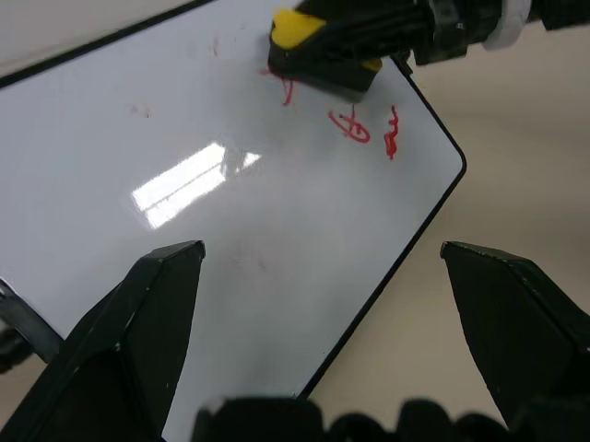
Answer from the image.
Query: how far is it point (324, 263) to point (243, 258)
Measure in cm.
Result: 4.7
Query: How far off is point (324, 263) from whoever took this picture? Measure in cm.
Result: 20.0
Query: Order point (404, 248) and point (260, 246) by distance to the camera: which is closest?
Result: point (260, 246)
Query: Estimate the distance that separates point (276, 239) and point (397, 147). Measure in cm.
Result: 11.8
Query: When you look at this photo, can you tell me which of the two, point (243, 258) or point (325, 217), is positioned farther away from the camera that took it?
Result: point (325, 217)
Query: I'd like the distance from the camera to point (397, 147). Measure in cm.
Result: 25.1
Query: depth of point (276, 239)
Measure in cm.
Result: 19.0
